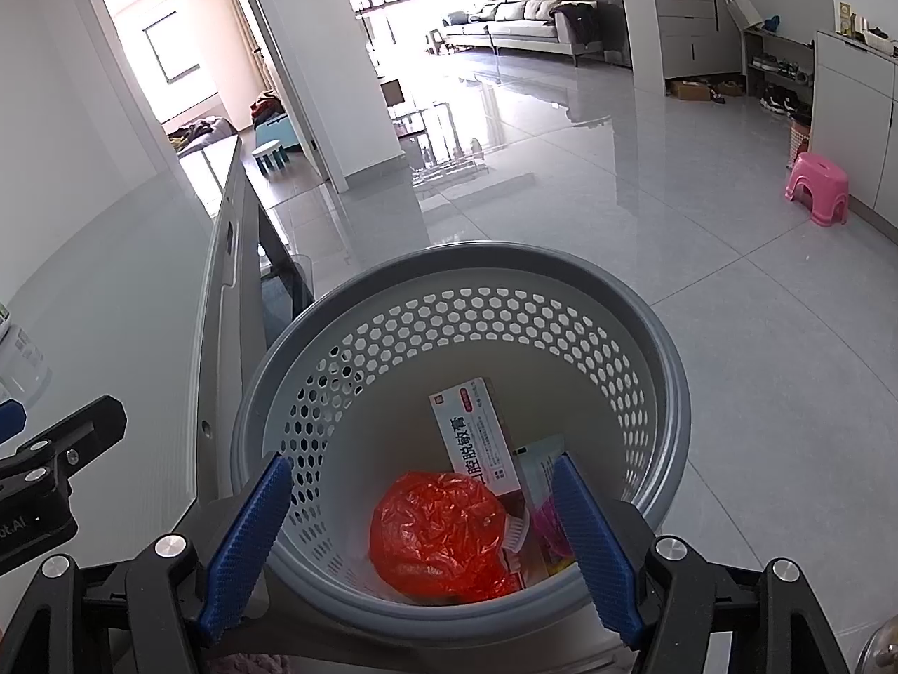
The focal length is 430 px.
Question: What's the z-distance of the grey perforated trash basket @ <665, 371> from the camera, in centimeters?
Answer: It's about 19.6 centimeters away.

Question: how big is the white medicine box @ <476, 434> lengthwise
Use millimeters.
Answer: 95 millimeters or so.

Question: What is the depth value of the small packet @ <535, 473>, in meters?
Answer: Looks like 0.363 meters.

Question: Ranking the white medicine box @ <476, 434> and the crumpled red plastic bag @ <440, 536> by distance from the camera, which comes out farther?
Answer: the white medicine box

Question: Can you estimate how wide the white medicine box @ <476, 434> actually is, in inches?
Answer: About 2.0 inches across.

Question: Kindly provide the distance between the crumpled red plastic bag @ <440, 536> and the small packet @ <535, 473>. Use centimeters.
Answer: 10.8 centimeters

